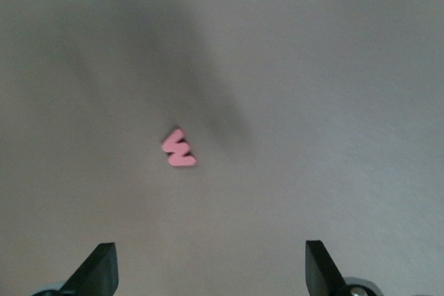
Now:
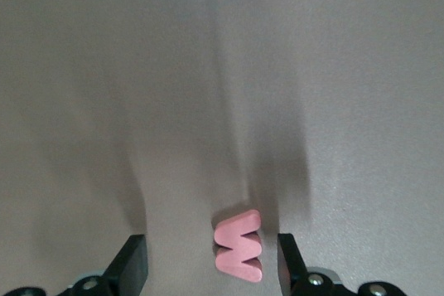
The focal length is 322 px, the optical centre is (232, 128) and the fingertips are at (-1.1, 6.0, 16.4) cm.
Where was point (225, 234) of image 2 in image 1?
[168, 145]
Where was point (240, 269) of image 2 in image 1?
[183, 160]
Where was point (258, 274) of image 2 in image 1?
[193, 160]
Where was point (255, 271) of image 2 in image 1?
[191, 159]
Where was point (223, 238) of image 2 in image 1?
[168, 148]
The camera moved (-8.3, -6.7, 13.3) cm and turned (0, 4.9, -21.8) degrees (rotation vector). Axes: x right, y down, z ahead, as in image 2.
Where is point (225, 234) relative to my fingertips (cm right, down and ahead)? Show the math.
Match in image 1: (168, 145)
Lens distortion: small
Without the rotation = (168, 145) rotated by (0, -4.9, 21.8) degrees = (138, 115)
Shift in y = 115 - 234 = -119 px
Pixels from centre = 115 - 128 = -13 px
Depth = (focal length * move down - pixels from centre * move ahead) / shift = (322 * (-6.7) - (-13) * 13.3) / (-119) = (-2157.4 - (-172.9)) / (-119) = -1984.5 / (-119) = 16.7 cm
Right of the camera = (x - centre x) * depth / focal length = (225 - 232) * 16.7 / 322 = -0.4 cm
Down from the camera = (y - centre y) * depth / focal length = (234 - 128) * 16.7 / 322 = 5.5 cm
Offset = (right, down, depth) - fingertips = (-0.4, 5.5, 16.7) - (-1.1, 6.0, 16.4) = (0.7, -0.5, 0.3) cm
Would the fingertips close on that exact spot? yes
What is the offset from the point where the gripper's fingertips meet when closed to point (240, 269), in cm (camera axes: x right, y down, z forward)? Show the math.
Match in image 1: (183, 160)
Lens distortion: small
Without the rotation = (183, 160) rotated by (0, -4.9, 21.8) degrees = (146, 134)
Shift in y = 134 - 269 = -135 px
Pixels from centre = 134 - 128 = 6 px
Depth = (focal length * move down - pixels from centre * move ahead) / shift = (322 * (-6.7) - 6 * 13.3) / (-135) = (-2157.4 - 79.8) / (-135) = -2237.2 / (-135) = 16.6 cm
Right of the camera = (x - centre x) * depth / focal length = (240 - 232) * 16.6 / 322 = 0.4 cm
Down from the camera = (y - centre y) * depth / focal length = (269 - 128) * 16.6 / 322 = 7.3 cm
Offset = (right, down, depth) - fingertips = (0.4, 7.3, 16.6) - (-1.1, 6.0, 16.4) = (1.5, 1.3, 0.2) cm
Would the fingertips close on that exact spot? maybe
